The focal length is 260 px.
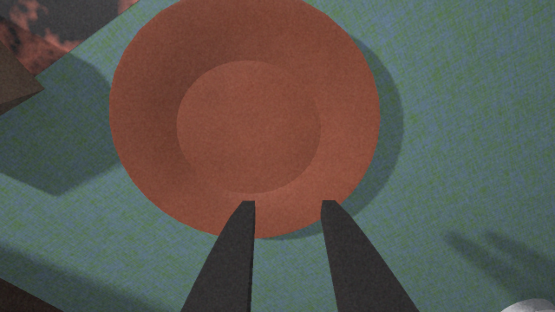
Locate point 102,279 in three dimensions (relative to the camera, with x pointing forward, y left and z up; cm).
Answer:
(31.9, 21.1, -14.9)

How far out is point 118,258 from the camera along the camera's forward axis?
0.305 metres

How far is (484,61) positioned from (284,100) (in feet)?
0.568

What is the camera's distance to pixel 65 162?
9.64 inches

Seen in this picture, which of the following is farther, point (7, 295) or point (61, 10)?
point (7, 295)

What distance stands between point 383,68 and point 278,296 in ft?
1.006

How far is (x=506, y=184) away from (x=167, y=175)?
354mm

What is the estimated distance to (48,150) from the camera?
23.8 cm

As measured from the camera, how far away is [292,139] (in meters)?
0.243

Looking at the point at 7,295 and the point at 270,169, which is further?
the point at 7,295

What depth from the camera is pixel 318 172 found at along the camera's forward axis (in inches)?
10.12

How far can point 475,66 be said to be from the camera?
0.742 feet

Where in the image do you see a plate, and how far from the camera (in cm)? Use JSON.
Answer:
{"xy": [244, 113], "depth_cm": 22.9}

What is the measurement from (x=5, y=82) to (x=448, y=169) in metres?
0.384

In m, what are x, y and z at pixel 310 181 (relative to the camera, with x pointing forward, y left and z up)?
(0.262, -0.032, -0.025)

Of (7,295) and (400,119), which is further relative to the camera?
(7,295)

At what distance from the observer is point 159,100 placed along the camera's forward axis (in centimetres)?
21.4

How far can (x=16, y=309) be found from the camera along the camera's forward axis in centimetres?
35.1
